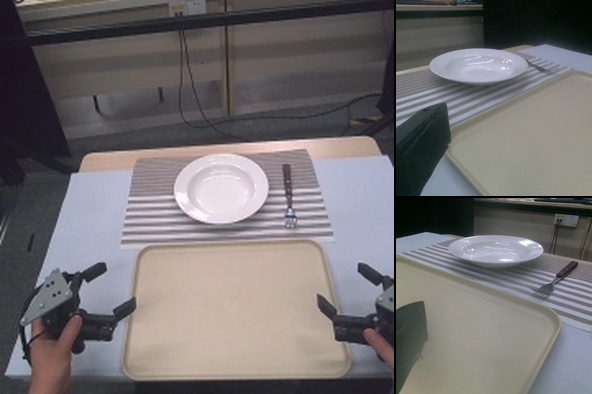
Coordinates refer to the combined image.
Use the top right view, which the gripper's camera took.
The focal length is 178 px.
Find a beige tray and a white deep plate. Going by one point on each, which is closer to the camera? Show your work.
Beige tray: pixel (554, 135), depth ≈ 25.1 cm
White deep plate: pixel (479, 64), depth ≈ 45.5 cm
Comparison: 25.1 < 45.5
Closer: beige tray
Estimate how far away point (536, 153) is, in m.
0.219
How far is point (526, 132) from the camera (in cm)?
25.2
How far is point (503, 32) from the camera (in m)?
1.573
